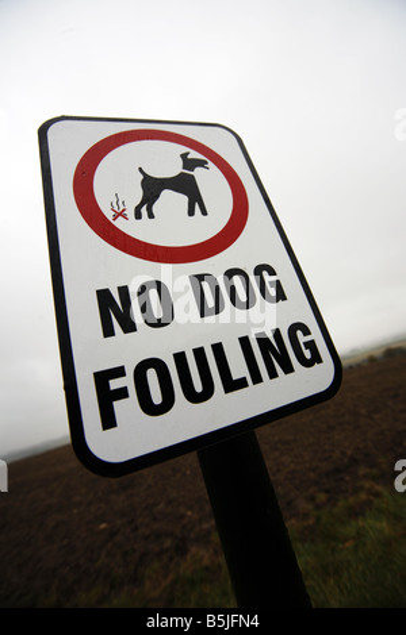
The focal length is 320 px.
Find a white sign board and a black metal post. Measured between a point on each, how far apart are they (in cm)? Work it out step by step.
White sign board: at (172, 291), depth ≈ 27.7 cm
Black metal post: at (252, 526), depth ≈ 25.7 cm
Difference across the image ≈ 20.4 cm
Depth difference = 27.7 - 25.7 = 2.0 cm
Total distance = √(difference across the image² + depth difference²) = √(20.4² + 2.0²) = 20.5 cm
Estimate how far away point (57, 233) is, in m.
0.28
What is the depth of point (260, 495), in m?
0.27
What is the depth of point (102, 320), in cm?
25.2
